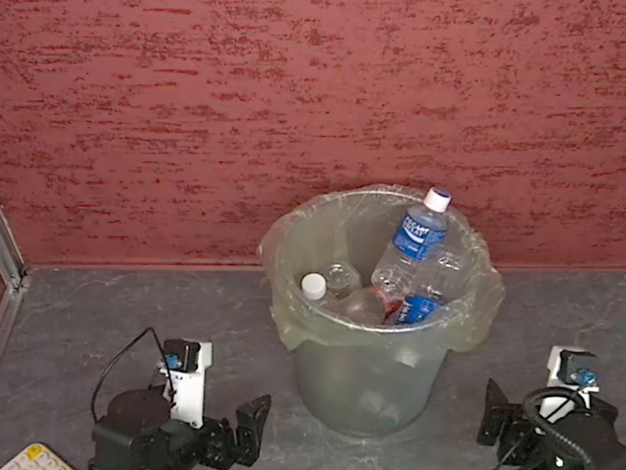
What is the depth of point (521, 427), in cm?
69.2
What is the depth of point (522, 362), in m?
1.113
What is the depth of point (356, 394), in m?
0.953
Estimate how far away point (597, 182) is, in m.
1.117
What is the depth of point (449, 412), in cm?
105.3
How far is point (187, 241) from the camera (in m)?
1.229
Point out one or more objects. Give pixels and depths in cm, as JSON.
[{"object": "translucent green bin liner", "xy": [373, 262], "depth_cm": 97.2}]
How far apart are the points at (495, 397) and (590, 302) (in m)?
0.586
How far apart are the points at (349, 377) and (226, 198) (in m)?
0.407
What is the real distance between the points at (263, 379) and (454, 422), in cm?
31.1
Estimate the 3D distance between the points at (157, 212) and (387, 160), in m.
0.409
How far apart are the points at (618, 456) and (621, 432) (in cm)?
51.7
